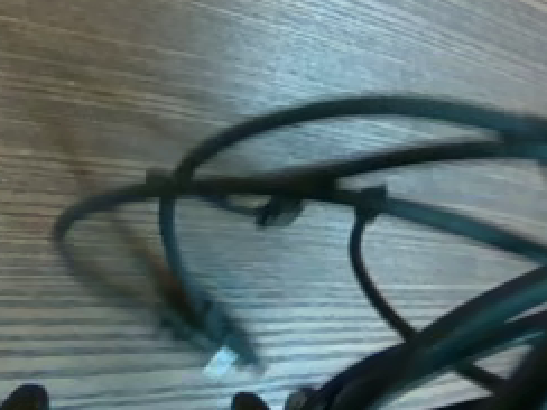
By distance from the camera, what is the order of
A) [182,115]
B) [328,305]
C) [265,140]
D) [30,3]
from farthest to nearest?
[328,305], [265,140], [182,115], [30,3]

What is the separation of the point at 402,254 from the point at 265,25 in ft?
0.39

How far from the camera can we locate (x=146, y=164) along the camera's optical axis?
21.3cm

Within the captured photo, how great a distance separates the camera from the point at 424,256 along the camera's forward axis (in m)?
0.31

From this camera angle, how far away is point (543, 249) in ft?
1.20

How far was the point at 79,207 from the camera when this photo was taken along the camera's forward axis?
0.20 metres

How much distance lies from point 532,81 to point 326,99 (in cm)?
11.2

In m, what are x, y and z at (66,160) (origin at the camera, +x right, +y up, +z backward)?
(-0.058, 0.012, -0.196)

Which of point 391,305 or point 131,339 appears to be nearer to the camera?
point 131,339

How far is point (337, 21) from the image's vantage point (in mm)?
243

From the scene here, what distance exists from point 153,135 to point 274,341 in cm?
9.8

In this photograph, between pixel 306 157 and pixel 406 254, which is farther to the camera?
pixel 406 254

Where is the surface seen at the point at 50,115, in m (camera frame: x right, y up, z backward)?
(-0.060, 0.024, -0.189)

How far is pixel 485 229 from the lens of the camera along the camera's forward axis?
1.085 feet

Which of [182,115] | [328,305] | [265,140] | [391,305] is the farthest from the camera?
[391,305]

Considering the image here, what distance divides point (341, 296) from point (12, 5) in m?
0.17

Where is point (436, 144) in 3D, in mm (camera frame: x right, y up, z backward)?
(61, 24, -293)

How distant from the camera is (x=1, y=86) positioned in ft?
0.58

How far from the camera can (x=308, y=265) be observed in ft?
0.89

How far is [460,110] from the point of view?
0.972 ft

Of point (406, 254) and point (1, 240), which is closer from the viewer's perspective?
point (1, 240)

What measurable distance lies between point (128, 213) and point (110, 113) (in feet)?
0.10

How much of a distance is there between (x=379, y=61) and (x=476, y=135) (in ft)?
0.22
